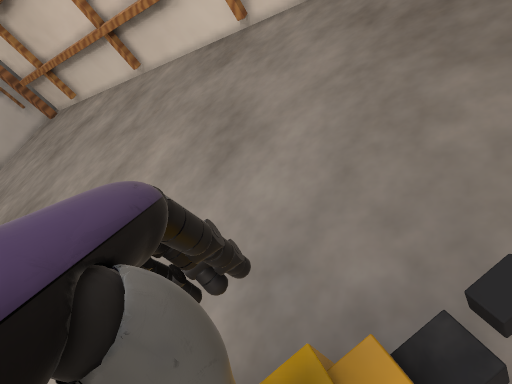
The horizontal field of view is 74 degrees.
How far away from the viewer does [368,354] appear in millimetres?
284

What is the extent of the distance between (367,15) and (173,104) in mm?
720

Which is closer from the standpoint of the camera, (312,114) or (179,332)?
(179,332)

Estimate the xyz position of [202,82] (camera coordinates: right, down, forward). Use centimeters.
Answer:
(-19.7, -40.2, 125.2)

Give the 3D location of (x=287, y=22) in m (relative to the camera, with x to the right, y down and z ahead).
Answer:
(0.109, -0.584, 1.175)

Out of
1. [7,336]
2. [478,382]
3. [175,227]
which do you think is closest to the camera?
[7,336]

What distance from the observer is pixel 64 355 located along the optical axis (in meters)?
0.106

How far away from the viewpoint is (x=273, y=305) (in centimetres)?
51.0

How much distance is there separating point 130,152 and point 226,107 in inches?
16.36

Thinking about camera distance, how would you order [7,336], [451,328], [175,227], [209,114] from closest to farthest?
[7,336] → [175,227] → [451,328] → [209,114]

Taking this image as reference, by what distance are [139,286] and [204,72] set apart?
4.238ft

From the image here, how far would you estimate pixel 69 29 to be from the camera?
1727mm

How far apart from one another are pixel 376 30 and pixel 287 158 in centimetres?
41.9

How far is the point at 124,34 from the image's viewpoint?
1.628 meters

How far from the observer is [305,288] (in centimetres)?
49.9

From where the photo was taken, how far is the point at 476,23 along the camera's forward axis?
0.659 m

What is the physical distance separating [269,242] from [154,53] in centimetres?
141.3

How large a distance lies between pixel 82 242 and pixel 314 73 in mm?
836

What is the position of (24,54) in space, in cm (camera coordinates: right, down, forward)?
(-132.2, -78.5, 194.6)

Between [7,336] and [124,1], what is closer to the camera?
[7,336]

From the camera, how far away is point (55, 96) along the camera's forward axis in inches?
90.10

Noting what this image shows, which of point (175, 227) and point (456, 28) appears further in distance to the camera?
point (456, 28)

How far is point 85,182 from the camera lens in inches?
49.33
